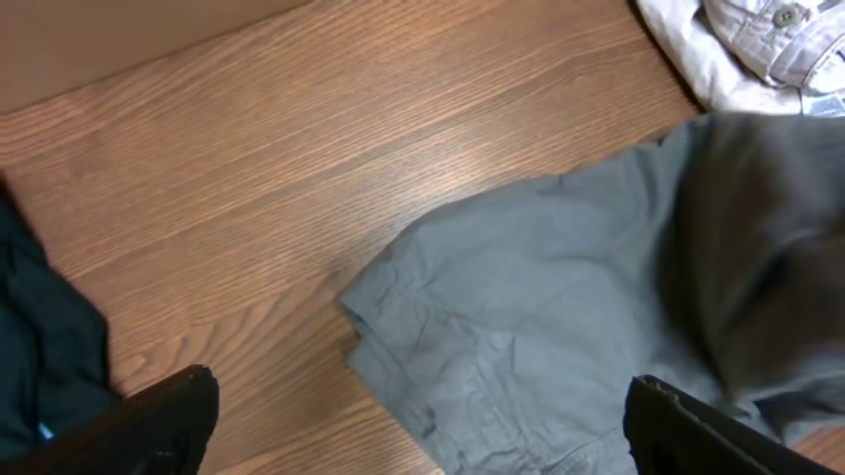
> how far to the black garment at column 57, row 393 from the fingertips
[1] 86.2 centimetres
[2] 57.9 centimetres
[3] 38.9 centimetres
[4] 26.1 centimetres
3
